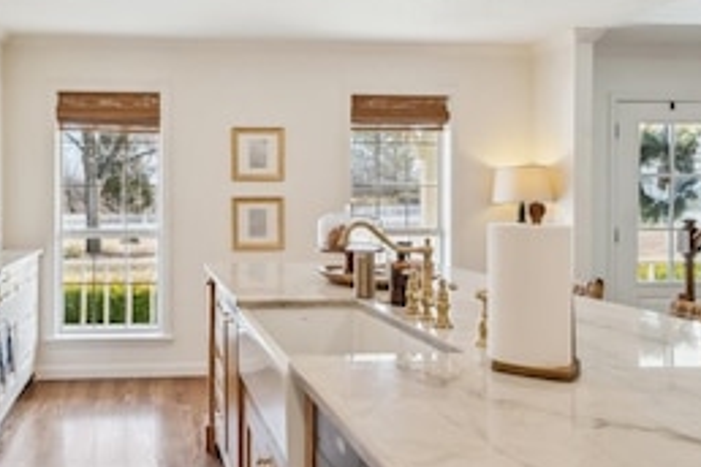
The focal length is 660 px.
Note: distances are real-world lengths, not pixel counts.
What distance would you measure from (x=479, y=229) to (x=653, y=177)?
1.42m

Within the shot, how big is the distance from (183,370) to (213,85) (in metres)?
2.10

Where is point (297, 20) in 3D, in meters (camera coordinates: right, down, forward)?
(-0.38, -1.39, 4.18)

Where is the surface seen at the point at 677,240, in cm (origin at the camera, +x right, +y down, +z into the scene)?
(239, 1, 568)

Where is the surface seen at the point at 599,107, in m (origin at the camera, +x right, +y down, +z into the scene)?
(1.83, -1.01, 5.55)

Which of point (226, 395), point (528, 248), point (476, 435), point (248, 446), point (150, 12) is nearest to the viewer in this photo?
point (476, 435)

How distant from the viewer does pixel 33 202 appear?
431cm

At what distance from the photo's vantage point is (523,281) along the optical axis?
129 centimetres

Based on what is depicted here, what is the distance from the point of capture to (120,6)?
3.62 meters

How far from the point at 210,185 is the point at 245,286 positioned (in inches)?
86.2

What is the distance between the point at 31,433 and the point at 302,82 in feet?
9.90

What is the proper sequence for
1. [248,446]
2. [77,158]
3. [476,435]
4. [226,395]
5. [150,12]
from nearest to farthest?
1. [476,435]
2. [248,446]
3. [226,395]
4. [150,12]
5. [77,158]

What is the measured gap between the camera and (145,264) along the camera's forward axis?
468 centimetres

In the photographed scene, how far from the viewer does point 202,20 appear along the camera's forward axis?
13.2 feet

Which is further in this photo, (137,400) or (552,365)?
(137,400)

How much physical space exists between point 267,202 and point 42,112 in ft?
5.78

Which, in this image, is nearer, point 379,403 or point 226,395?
point 379,403

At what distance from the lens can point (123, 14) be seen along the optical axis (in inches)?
149

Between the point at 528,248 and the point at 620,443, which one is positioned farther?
the point at 528,248

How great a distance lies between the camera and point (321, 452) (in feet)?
4.48

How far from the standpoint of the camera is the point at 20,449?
3.15 metres

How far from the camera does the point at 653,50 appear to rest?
18.4ft

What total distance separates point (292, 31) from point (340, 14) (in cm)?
50
